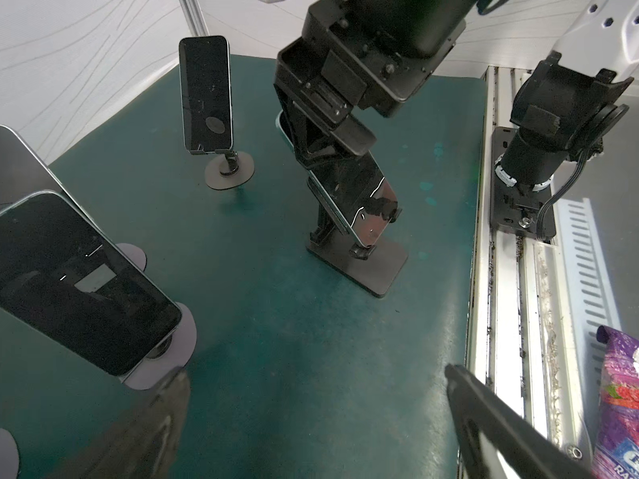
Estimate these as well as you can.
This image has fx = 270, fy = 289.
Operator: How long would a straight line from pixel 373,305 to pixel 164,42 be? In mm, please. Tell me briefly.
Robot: roughly 767 millimeters
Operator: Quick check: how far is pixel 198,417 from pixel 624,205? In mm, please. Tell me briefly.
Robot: ~549 millimeters
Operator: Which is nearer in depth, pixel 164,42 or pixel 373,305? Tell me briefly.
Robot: Closer: pixel 373,305
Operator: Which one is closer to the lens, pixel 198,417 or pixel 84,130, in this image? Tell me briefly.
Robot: Closer: pixel 198,417
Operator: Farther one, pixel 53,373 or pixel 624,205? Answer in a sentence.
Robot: Pixel 624,205 is the farther one.
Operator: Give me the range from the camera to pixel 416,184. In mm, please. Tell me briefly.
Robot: 391 millimeters.
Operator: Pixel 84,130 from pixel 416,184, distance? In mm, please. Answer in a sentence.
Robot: It's about 645 millimeters.
